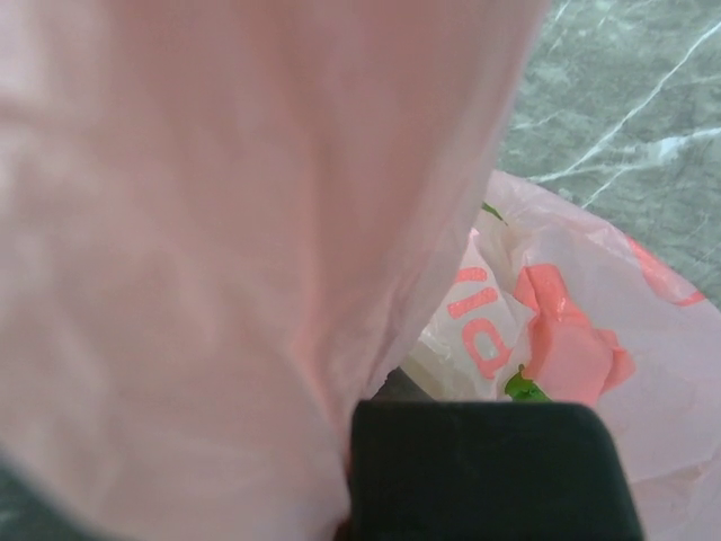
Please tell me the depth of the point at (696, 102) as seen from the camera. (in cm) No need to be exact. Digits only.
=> 23
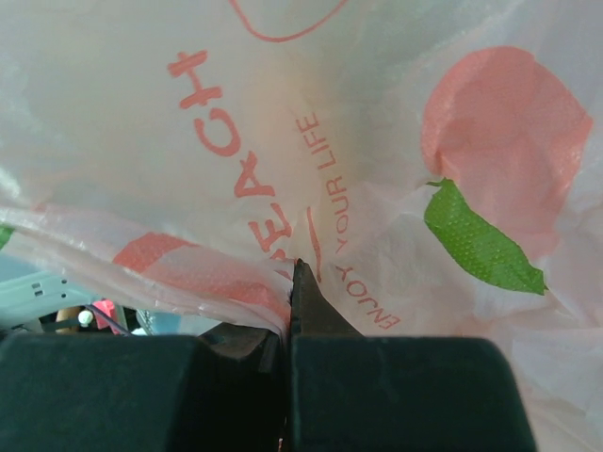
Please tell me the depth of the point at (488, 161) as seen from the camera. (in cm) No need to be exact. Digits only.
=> 16
